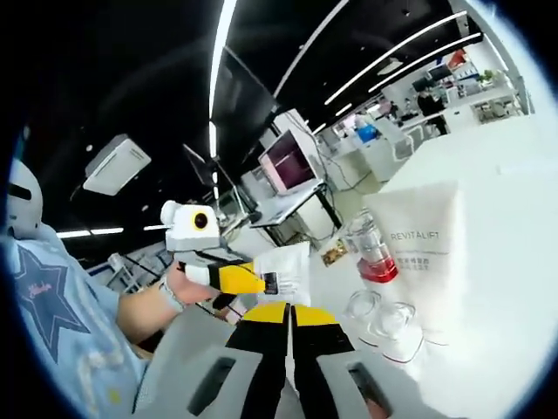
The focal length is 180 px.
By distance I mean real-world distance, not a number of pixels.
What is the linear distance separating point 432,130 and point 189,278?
125.77 inches

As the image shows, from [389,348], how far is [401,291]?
44 mm

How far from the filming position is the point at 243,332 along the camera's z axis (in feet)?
0.223

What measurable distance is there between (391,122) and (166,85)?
285.4 centimetres

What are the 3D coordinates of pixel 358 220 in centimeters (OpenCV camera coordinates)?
(5.5, 0.2, 14.2)

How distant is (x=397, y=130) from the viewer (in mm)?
1923

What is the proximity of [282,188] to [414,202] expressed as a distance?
87.1cm

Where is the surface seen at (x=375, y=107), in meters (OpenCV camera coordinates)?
(2.172, -2.850, 3.763)

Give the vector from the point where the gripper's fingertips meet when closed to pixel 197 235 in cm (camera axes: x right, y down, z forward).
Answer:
(-14.0, -3.2, 10.2)

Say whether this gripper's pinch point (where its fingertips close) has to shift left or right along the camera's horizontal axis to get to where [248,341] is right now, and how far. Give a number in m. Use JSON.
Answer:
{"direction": "left", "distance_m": 0.029}

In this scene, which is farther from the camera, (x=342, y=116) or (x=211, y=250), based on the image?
(x=342, y=116)

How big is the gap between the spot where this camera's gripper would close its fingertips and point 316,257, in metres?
0.371

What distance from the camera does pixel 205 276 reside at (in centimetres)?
17.5

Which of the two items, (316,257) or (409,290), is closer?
(409,290)

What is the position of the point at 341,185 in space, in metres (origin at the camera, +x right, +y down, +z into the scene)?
(0.987, -0.646, 3.480)

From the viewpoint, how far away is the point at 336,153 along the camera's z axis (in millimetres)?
3188

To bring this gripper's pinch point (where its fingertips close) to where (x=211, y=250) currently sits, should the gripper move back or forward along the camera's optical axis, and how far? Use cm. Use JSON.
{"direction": "forward", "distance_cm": 11.7}

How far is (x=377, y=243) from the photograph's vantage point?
0.126 metres

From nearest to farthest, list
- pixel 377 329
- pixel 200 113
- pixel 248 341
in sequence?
pixel 248 341, pixel 377 329, pixel 200 113

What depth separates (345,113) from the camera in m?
4.138

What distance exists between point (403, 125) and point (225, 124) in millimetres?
2466

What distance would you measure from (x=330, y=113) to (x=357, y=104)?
839 mm

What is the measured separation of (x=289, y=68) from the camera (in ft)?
7.912

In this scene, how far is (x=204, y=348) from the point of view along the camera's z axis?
0.209 m

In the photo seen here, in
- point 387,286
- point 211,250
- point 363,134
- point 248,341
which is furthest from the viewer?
point 363,134

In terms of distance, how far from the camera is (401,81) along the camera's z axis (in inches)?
115.59

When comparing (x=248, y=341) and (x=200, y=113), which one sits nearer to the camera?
(x=248, y=341)
